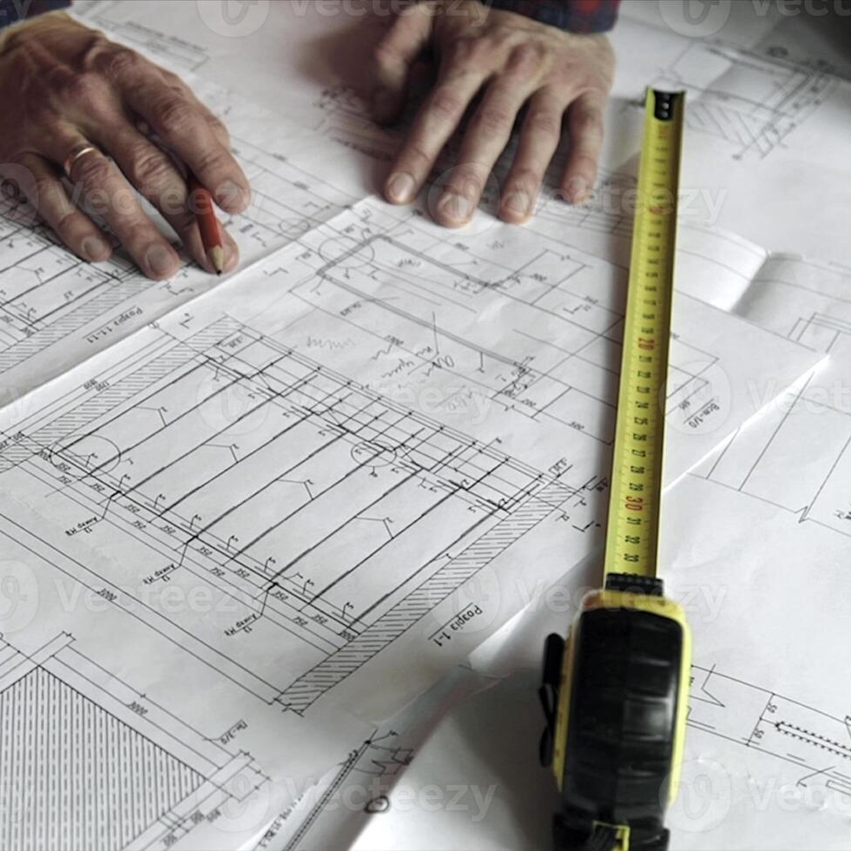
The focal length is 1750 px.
What is the depth value of the yellow tape measure at (647,344)? Answer: Around 32.1 in.
how far apart the spot at pixel (460,482) and the yellow tape measure at (647,344) Answer: Around 5.1 in.
Tell me the distance between the camera and the spot at pixel (460,482). Answer: About 29.8 in from the camera.
i need the depth for the spot at pixel (9,374) Answer: It's 32.1 in away.
Guess how far the spot at pixel (679,300) is from the lens. Answer: I'd say 33.4 in.
Estimate, in the real 3D scene, the distance from the spot at pixel (847,490) to the spot at pixel (679,300). Answer: I'd say 5.4 in.
For this image, determine the depth of the spot at pixel (847,490). Answer: About 29.8 in from the camera.
